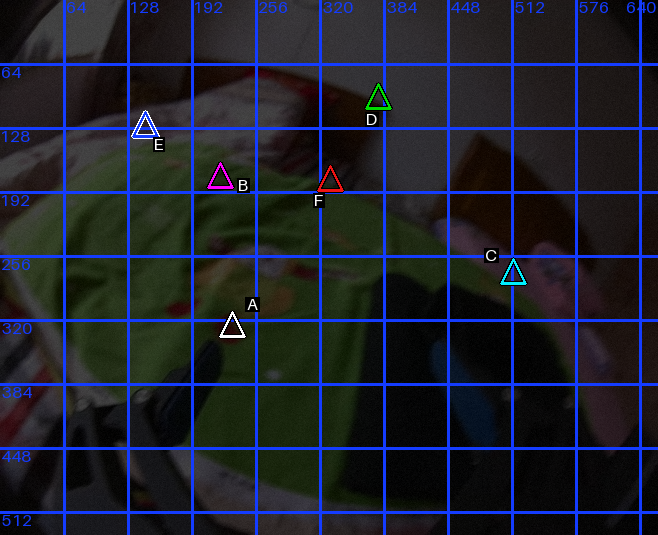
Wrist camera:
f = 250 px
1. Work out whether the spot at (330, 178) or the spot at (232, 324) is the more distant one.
the spot at (330, 178)
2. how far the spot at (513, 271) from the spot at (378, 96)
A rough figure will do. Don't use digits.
one hundred twenty-nine centimetres
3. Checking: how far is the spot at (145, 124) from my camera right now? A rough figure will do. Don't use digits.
seventy-five centimetres
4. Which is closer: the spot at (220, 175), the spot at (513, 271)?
the spot at (220, 175)
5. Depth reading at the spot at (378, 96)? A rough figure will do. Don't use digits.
one hundred twenty-eight centimetres
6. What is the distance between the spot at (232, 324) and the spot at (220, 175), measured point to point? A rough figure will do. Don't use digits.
twenty-five centimetres
